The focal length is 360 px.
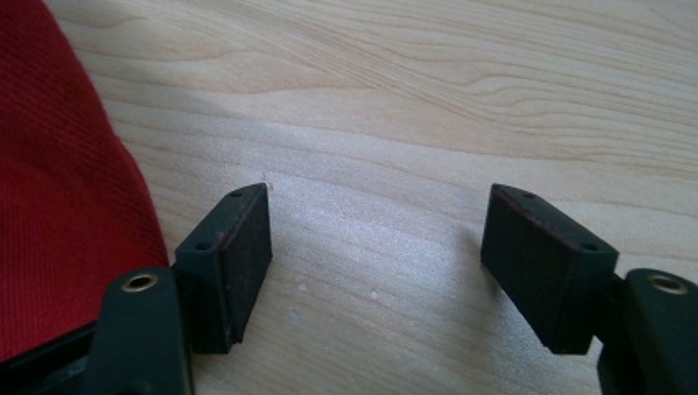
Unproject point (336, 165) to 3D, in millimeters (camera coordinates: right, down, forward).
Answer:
(-4, -11, 126)

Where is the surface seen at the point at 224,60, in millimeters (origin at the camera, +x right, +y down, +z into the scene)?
(-51, -57, 148)

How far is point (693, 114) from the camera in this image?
5.41 inches

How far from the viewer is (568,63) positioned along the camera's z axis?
0.149m

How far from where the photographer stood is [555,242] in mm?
68

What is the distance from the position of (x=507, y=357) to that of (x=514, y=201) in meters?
0.047

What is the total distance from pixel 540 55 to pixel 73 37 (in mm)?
201

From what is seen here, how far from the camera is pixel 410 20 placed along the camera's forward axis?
0.160 m

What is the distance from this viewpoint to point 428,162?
127mm

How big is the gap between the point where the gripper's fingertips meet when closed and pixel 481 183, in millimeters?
40

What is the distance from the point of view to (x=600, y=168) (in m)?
0.126

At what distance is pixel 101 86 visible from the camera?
0.142 m

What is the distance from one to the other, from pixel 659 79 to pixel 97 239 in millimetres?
209

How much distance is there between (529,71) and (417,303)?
107mm

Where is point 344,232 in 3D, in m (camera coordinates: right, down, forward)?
(-0.001, 0.011, 0.115)

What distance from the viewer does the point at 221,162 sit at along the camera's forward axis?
126 mm

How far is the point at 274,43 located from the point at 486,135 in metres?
0.096

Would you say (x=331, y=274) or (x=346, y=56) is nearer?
(x=331, y=274)

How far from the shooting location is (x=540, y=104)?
0.139 meters

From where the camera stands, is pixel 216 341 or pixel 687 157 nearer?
pixel 216 341

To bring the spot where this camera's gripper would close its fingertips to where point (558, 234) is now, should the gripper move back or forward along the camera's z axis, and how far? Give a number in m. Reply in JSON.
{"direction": "back", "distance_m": 0.044}

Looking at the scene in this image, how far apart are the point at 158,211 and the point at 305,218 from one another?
4.9 centimetres

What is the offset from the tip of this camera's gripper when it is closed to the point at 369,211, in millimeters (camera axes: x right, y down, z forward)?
(-2, -2, 6)

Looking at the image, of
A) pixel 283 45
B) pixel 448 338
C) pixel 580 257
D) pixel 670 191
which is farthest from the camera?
pixel 283 45

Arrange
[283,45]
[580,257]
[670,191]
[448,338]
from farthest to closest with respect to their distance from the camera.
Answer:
1. [283,45]
2. [670,191]
3. [448,338]
4. [580,257]

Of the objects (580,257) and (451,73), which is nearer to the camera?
(580,257)

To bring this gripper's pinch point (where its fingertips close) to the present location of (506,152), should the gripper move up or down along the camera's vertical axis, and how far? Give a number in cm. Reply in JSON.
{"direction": "up", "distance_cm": 2.3}
